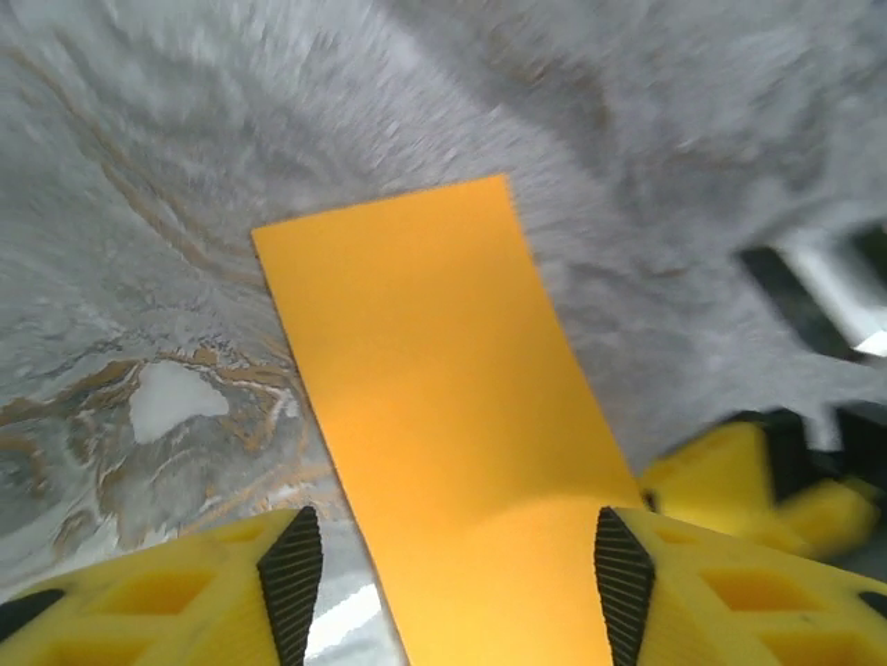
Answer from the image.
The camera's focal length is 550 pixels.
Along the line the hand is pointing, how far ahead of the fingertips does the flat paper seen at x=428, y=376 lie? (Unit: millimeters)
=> Approx. 81 mm.
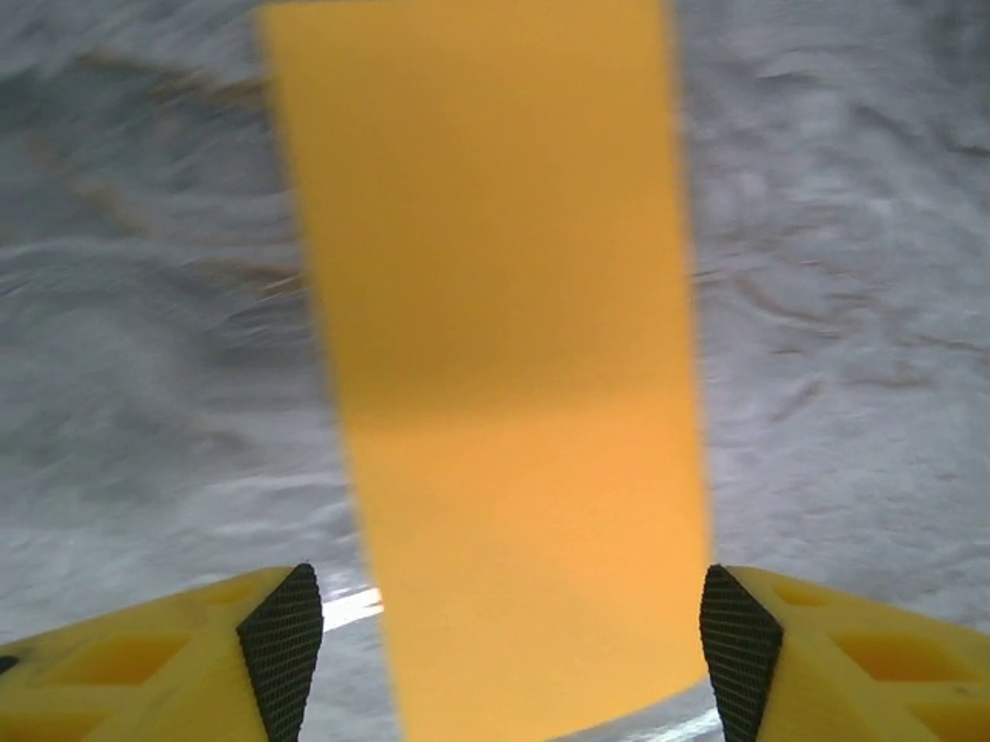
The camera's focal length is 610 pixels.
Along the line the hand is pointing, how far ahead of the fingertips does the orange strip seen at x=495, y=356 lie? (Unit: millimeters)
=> Approx. 75 mm.
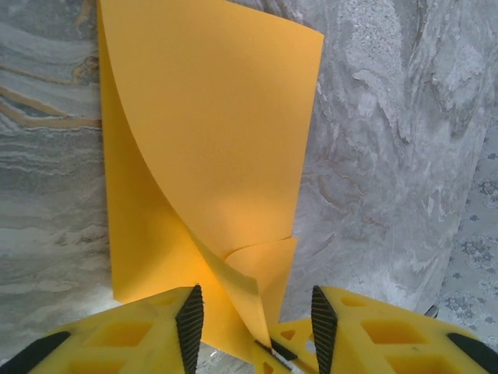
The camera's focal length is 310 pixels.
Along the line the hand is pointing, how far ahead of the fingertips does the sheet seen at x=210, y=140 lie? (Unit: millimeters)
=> Approx. 38 mm.
